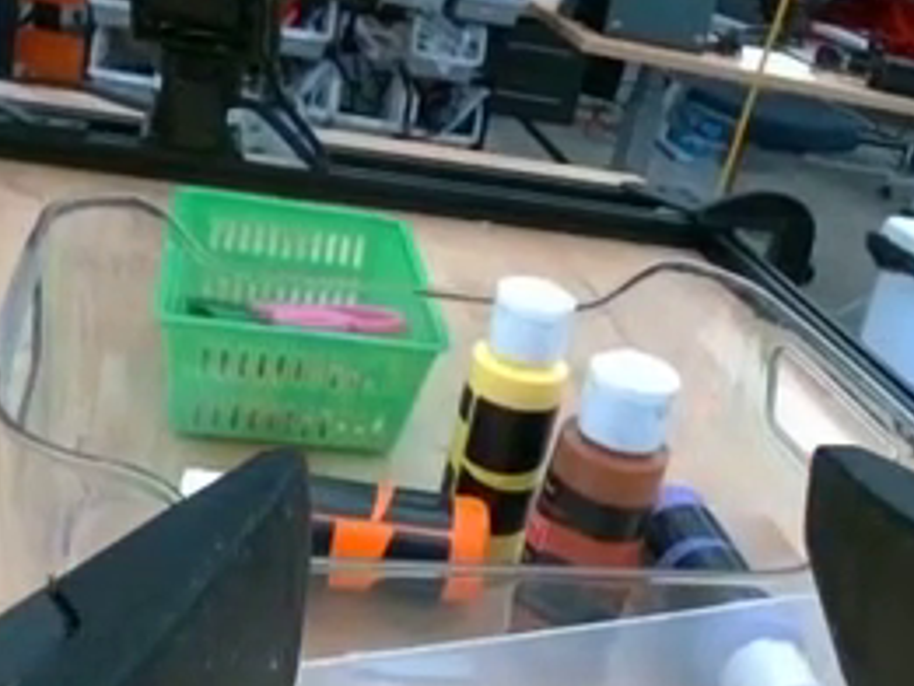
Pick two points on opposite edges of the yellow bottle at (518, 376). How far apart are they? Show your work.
Real span ~ 7.9 cm
Endpoints: (482, 503), (546, 281)
Apparent span = sqrt((546 - 482)**2 + (503 - 281)**2) = 231 px
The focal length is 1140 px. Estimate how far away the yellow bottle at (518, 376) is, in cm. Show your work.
Depth = focal length * real span / apparent span = 1140 * 7.9 / 231 = 39.0 cm
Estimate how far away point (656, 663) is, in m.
0.369
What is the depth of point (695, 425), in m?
0.552
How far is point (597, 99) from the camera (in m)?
5.707
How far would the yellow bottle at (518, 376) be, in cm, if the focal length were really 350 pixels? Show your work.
Depth = focal length * real span / apparent span = 350 * 7.9 / 231 = 12.0 cm
